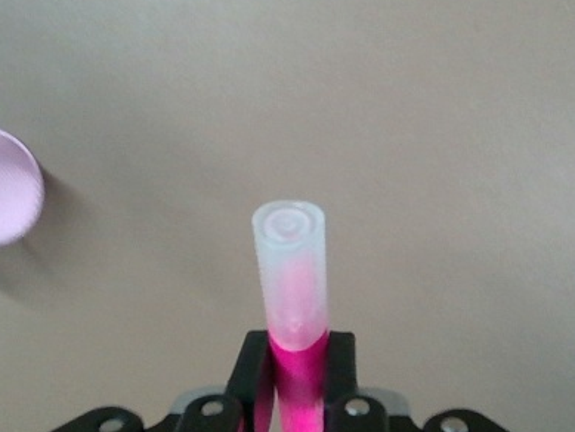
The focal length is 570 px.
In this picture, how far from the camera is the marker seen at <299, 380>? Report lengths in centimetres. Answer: 15.1 cm.
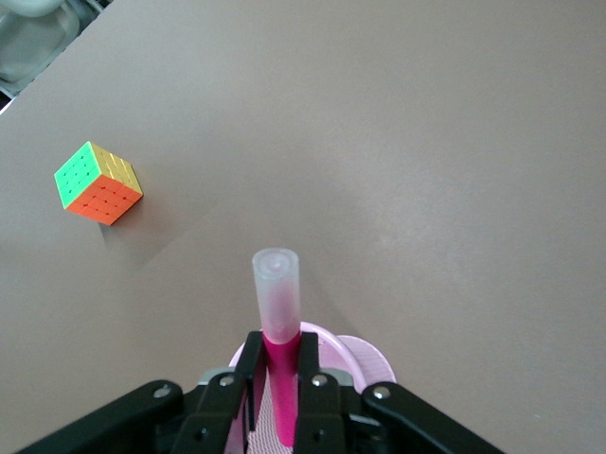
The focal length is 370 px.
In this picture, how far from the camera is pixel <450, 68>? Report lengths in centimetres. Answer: 32.7 cm.
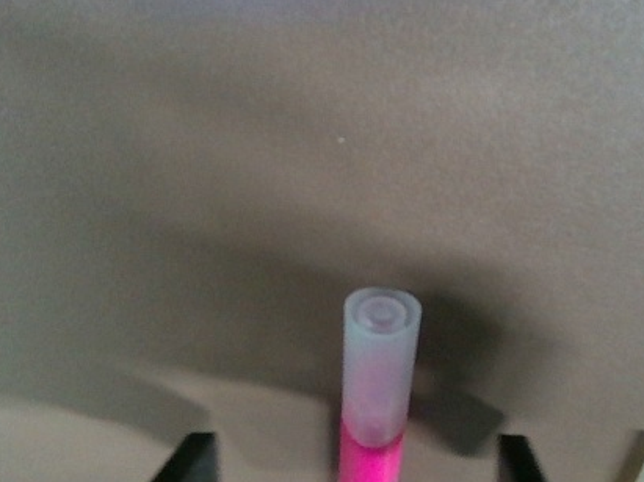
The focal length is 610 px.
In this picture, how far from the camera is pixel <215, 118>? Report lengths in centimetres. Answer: 10.9 cm.
